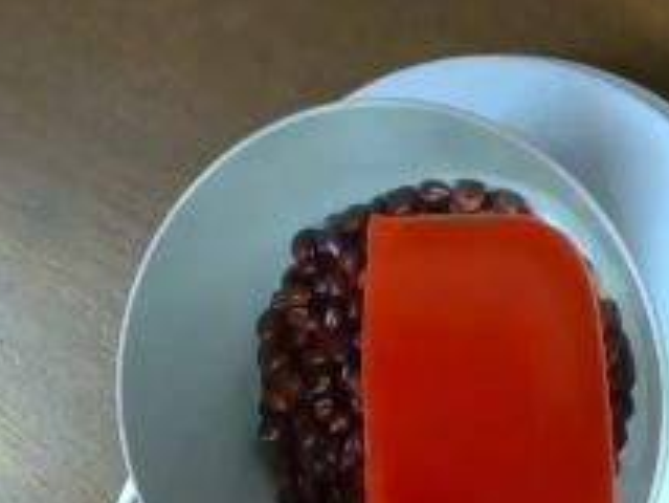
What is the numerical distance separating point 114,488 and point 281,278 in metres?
0.118

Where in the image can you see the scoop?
[488, 460]

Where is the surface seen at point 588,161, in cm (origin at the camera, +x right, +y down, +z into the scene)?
(5.9, -2.1, 23.5)

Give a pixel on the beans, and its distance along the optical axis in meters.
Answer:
(306, 378), 0.252 meters

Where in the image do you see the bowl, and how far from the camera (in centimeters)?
(193, 334), 24.3 centimeters

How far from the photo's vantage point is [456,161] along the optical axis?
231 millimetres

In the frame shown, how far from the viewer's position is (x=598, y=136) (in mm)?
235

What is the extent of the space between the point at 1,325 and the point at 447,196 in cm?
18.4

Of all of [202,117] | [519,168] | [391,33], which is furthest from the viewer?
[202,117]

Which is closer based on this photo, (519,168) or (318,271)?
(519,168)

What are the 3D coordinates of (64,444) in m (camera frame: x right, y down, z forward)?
(-0.089, 0.065, 0.342)

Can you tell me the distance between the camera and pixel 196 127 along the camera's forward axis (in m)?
0.326

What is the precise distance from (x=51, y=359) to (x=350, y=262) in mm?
141

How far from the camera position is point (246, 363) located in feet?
0.844

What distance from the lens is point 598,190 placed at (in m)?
0.234

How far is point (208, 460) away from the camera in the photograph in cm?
24.3

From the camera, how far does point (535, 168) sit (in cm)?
20.2

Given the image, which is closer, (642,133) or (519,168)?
(519,168)

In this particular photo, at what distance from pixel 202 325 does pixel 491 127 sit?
8.7 centimetres

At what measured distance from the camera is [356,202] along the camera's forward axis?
0.823ft
